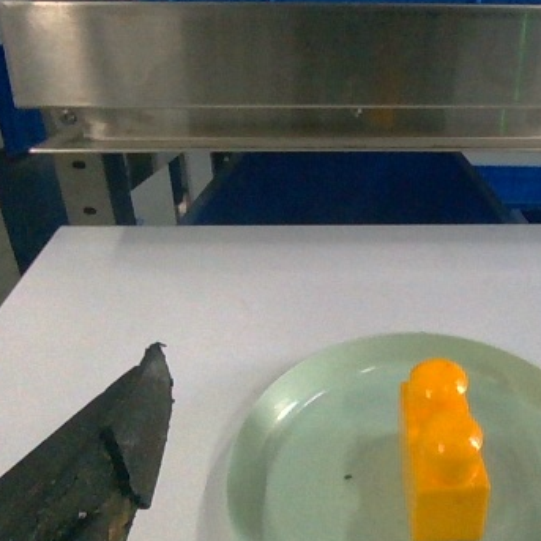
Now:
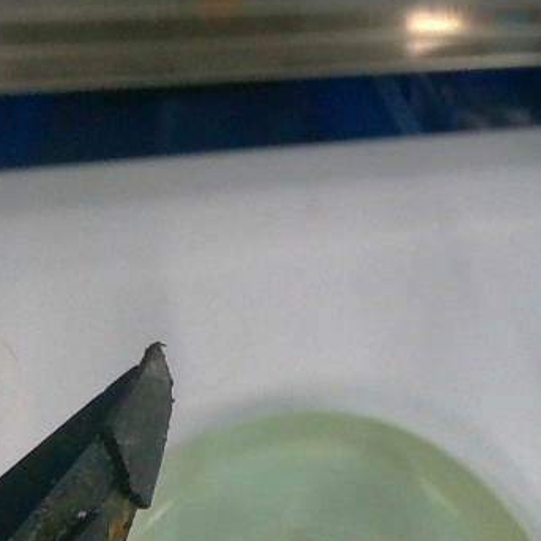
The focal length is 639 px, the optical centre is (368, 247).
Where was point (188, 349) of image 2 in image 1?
[362, 313]
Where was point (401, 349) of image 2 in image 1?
[505, 327]
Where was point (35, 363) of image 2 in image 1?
[261, 311]
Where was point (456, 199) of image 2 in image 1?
out of view
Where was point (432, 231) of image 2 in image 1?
[533, 270]
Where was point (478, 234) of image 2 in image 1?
out of view
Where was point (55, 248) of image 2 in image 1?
[275, 261]
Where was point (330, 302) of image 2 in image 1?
[455, 299]
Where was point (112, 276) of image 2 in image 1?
[310, 276]
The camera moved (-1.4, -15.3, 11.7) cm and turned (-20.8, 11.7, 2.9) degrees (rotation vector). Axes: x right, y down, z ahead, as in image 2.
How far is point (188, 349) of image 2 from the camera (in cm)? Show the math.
In image 1: (362, 313)
Lens distortion: small
Corrected for the turn = (362, 313) rotated by (20.8, -11.7, -2.9) degrees = (223, 79)
Shift in y = 79 - 349 = -270 px
Pixels from centre = 79 - 247 = -168 px
Depth = (focal length × move down - pixels from centre × move ahead) / shift = (639 × (-15.3) - (-168) × 11.7) / (-270) = (-9776.7 - (-1965.6)) / (-270) = -7811.1 / (-270) = 28.9 cm
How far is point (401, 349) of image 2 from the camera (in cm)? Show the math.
In image 1: (505, 327)
Lens distortion: small
Corrected for the turn = (505, 327) rotated by (20.8, -11.7, -2.9) degrees = (371, 88)
Shift in y = 88 - 349 = -261 px
Pixels from centre = 88 - 247 = -159 px
Depth = (focal length × move down - pixels from centre × move ahead) / shift = (639 × (-15.3) - (-159) × 11.7) / (-261) = (-9776.7 - (-1860.3)) / (-261) = -7916.4 / (-261) = 30.3 cm
